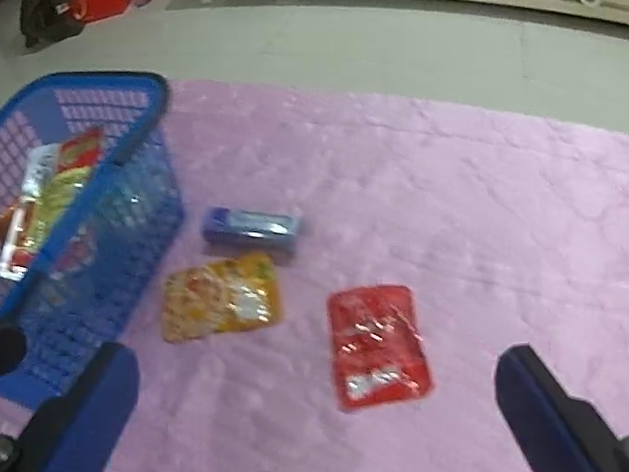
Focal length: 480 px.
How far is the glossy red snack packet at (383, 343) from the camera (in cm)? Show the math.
Physical span ≈ 5.3 cm
Opposite edges: (333, 353), (418, 337)
Apparent span = √((418 − 333)² + (353 − 337)²) = 86 px
Distance from the camera = focal length × physical span ÷ apparent span = 480 × 5.3 ÷ 86 = 29.6 cm
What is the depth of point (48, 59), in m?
1.546
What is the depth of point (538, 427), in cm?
8.1
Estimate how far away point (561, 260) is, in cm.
31.2
